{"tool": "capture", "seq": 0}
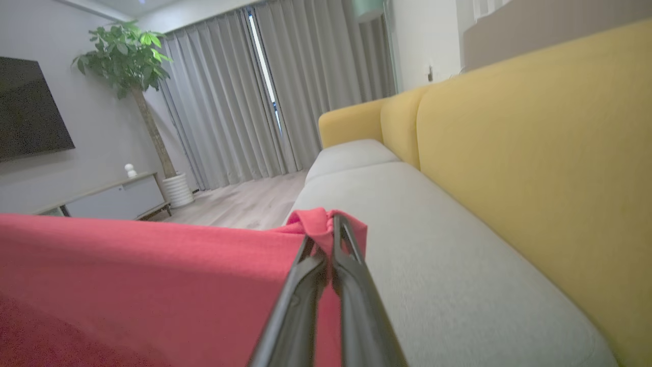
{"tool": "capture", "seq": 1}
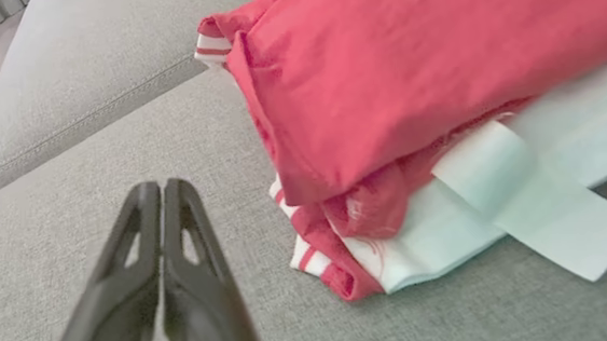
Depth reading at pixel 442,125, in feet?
Pixel 442,125 sits about 0.6 ft away.

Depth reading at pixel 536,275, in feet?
The camera is 0.6 ft from pixel 536,275.

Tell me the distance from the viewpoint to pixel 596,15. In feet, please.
Roughly 0.6 ft.

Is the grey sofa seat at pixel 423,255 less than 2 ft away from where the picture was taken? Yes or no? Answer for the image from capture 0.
yes

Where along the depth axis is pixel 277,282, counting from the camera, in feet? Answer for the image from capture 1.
Its depth is about 0.7 ft.

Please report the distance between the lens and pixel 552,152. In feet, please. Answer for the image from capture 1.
The depth is 0.6 ft.

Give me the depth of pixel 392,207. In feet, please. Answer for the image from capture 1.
Maybe 0.6 ft.

